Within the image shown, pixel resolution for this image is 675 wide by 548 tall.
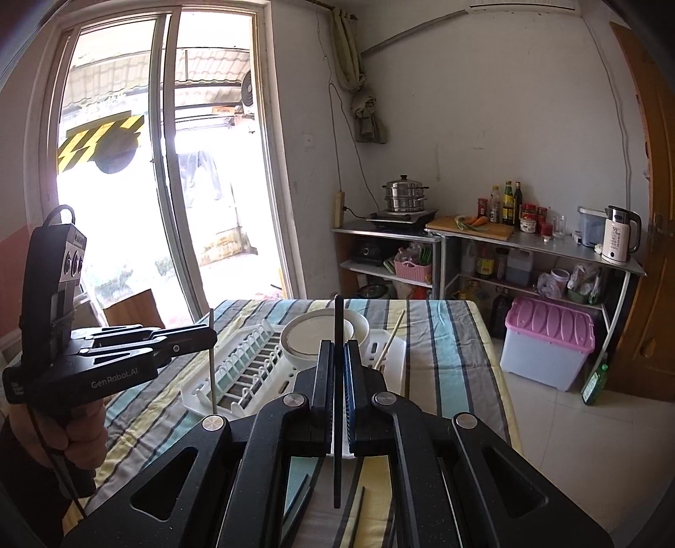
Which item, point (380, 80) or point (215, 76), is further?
point (215, 76)

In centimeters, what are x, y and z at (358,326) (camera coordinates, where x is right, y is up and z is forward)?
(4.0, -7.5, 44.6)

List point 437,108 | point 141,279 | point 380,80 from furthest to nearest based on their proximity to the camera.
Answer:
point 380,80 → point 437,108 → point 141,279

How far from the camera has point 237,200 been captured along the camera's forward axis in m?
3.075

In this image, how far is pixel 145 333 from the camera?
17.2 cm

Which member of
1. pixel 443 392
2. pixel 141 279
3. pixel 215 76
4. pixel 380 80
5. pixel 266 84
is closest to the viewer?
pixel 443 392

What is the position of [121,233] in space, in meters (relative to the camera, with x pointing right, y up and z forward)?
(-1.058, 0.246, 0.942)

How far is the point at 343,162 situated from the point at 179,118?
89.40 inches

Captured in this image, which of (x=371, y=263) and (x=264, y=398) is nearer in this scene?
(x=264, y=398)

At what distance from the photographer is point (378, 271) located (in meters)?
1.618

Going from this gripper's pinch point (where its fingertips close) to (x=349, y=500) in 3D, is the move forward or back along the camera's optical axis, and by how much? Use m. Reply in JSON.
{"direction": "forward", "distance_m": 0.100}

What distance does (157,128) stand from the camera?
0.899 meters

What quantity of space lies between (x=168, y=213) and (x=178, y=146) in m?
2.035

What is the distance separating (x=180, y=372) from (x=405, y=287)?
154.7 cm

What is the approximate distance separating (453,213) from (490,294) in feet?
1.902

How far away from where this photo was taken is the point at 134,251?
101.8 centimetres

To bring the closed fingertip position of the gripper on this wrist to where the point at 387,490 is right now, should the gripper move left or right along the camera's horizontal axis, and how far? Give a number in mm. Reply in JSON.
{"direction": "right", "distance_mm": 61}

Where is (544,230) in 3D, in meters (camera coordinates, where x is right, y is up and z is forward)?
(1.127, 0.282, 1.045)

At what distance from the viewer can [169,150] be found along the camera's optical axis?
96.7 centimetres

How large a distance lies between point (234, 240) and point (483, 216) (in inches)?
126.49

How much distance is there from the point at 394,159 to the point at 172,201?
147.2cm

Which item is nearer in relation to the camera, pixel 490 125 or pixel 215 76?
pixel 490 125

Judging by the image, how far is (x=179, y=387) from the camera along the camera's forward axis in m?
0.431

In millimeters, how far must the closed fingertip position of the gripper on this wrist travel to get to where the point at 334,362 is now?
25

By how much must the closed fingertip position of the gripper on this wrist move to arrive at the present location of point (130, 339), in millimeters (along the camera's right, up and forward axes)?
(-170, -10, 31)

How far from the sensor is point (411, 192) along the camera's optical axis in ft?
4.659

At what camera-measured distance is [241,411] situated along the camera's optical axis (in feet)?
1.141
